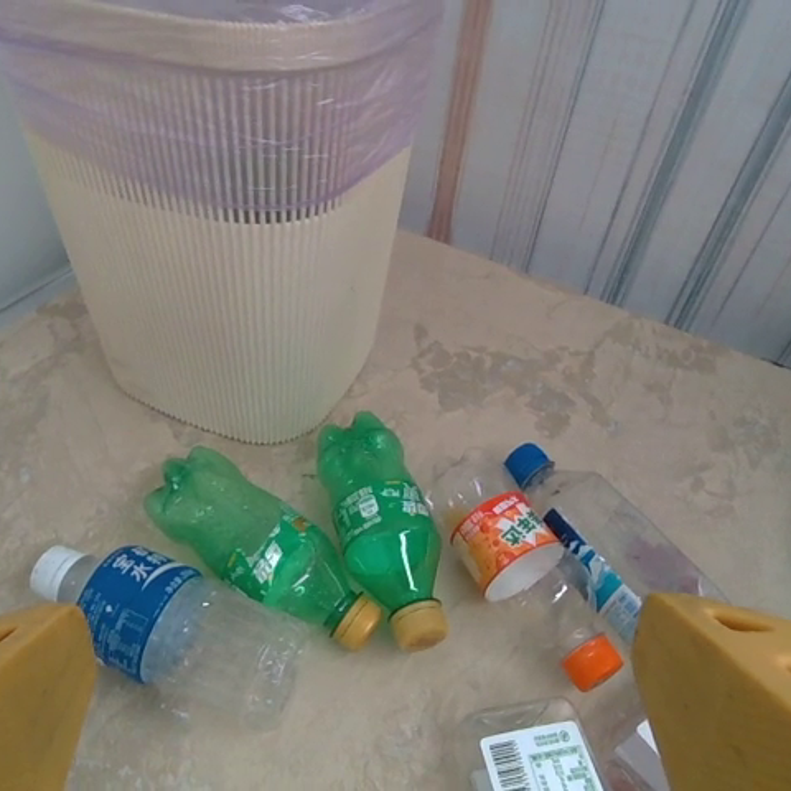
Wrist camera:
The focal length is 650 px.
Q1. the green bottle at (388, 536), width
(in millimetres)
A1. around 56 millimeters

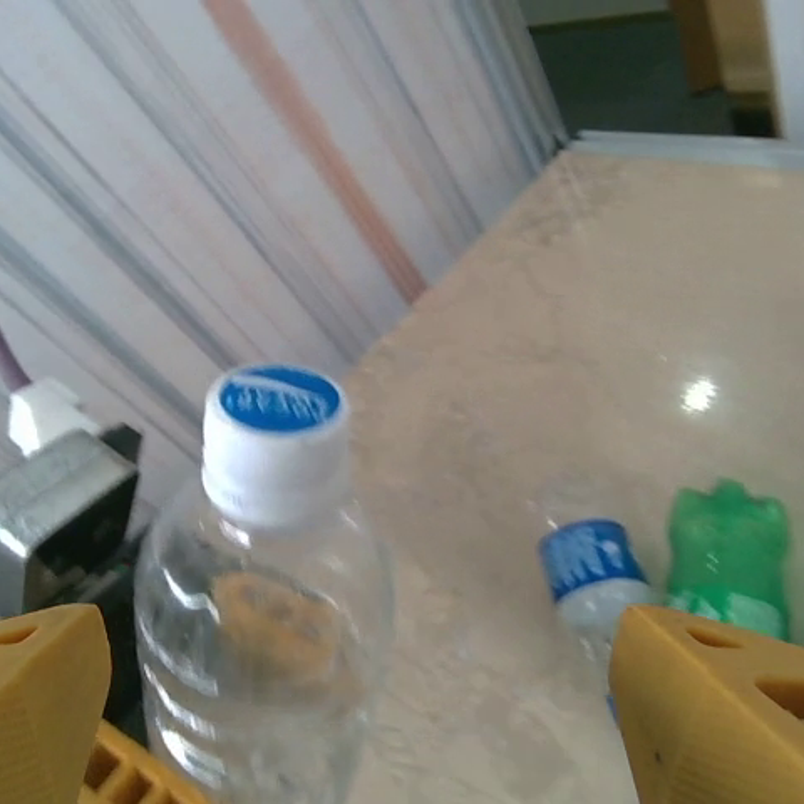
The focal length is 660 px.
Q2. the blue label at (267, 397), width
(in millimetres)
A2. around 24 millimeters

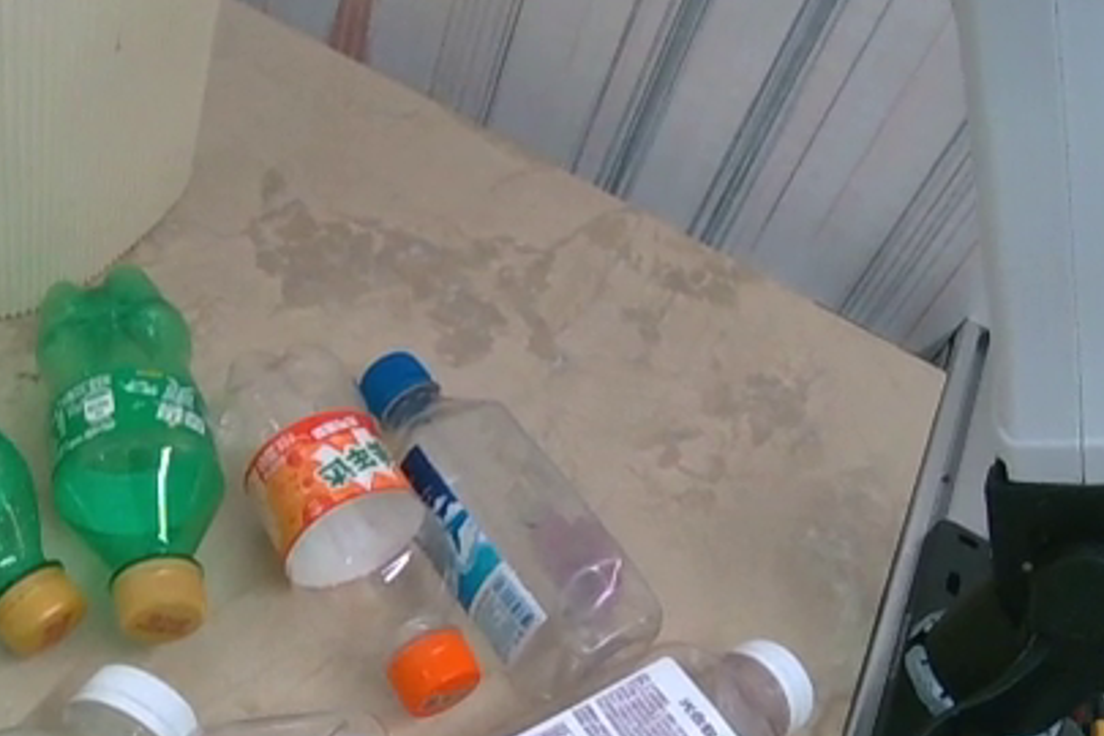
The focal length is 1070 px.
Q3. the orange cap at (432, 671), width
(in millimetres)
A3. around 30 millimeters

